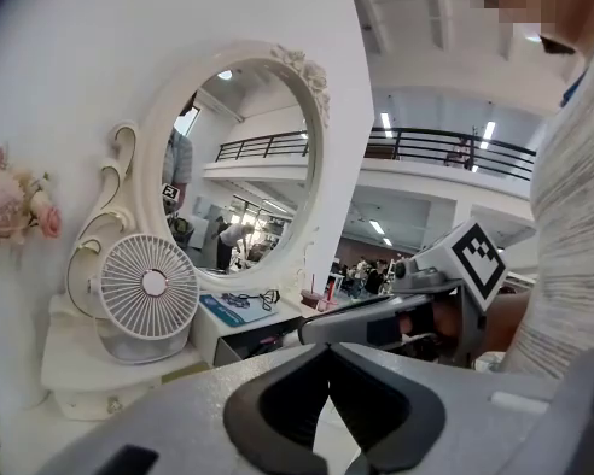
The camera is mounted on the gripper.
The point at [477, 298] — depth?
It's 90 mm away.
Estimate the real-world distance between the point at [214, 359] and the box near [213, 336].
Straight line: 40 mm.
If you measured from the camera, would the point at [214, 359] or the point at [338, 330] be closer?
Pretty sure it's the point at [338, 330].
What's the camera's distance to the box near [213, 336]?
261 mm or so.
